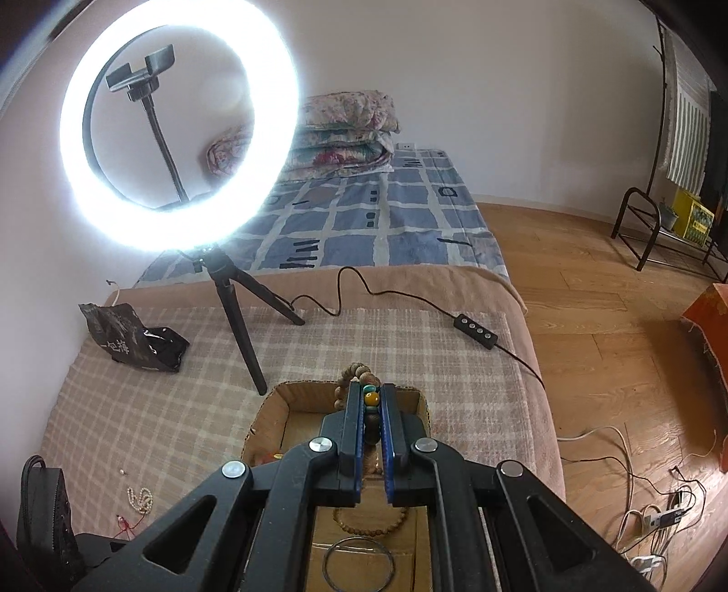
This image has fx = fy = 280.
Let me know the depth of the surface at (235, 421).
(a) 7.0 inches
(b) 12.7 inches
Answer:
b
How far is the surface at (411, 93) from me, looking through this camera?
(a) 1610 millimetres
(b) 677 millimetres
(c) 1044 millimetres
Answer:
c
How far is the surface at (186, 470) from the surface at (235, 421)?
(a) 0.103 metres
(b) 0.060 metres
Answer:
a
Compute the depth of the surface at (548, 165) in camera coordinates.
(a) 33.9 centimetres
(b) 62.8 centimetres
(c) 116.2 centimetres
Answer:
c
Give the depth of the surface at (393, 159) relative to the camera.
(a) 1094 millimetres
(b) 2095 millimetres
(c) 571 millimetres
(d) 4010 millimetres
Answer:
a
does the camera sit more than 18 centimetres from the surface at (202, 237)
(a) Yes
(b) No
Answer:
a
